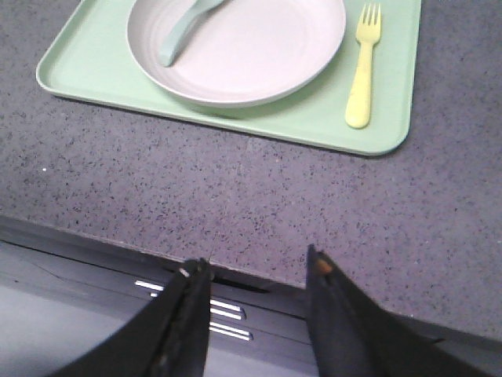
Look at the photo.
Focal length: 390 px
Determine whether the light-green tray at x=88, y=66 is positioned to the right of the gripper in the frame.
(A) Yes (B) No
(B)
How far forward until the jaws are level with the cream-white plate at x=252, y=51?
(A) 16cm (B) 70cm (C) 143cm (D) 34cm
(D)
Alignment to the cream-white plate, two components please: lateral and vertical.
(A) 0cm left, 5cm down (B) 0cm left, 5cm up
(B)
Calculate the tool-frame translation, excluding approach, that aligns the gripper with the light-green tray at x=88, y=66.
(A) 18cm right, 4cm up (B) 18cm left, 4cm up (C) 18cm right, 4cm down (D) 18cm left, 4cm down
(B)
